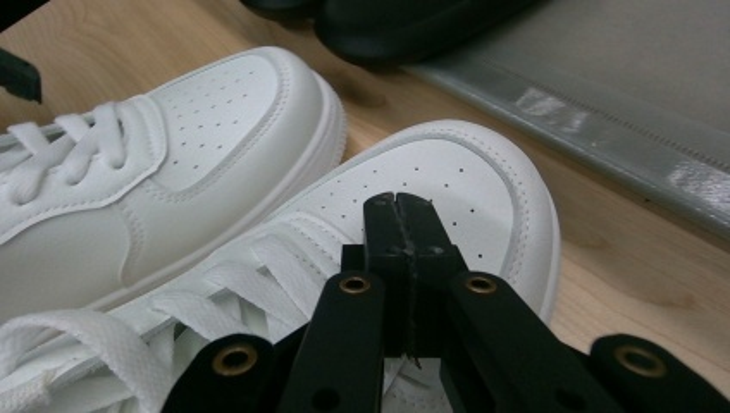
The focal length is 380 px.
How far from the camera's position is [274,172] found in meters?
0.165

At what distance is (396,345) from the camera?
0.258 ft

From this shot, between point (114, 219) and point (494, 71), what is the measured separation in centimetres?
19.6

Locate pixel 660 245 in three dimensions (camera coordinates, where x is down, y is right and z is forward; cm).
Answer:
(1.6, 11.9, 15.0)

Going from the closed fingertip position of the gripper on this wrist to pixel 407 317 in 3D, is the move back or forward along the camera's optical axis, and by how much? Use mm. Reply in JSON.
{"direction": "back", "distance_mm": 33}

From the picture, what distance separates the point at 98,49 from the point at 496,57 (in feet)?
1.123

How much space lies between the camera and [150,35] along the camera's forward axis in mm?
324

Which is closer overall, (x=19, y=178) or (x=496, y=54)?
(x=19, y=178)

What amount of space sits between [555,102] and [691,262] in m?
0.091

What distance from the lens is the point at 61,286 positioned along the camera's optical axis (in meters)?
0.145

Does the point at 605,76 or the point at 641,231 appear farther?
the point at 605,76

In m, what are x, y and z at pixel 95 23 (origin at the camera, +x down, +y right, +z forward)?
(-0.177, -0.259, 0.359)

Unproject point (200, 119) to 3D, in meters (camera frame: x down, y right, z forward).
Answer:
(-0.037, -0.069, 0.158)

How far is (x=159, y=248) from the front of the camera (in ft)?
0.508

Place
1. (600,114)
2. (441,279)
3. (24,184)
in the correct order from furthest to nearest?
(600,114) > (24,184) > (441,279)

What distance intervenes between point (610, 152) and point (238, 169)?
164 mm

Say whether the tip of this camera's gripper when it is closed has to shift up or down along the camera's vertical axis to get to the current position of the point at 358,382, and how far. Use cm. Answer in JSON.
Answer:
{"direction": "down", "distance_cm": 1.7}

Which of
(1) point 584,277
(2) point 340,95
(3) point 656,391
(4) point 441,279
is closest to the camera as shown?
(3) point 656,391

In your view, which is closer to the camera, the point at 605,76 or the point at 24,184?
the point at 24,184

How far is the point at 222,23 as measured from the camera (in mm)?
305

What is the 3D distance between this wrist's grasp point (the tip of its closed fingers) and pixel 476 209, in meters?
0.029

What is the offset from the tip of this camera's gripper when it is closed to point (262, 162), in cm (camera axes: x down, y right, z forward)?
(-2.5, -5.2, 4.8)

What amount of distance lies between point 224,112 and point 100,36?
11.20 inches

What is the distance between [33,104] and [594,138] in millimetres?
416

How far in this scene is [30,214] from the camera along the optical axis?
0.130 metres

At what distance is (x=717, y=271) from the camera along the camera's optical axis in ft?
0.462

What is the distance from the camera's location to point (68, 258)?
5.54 inches
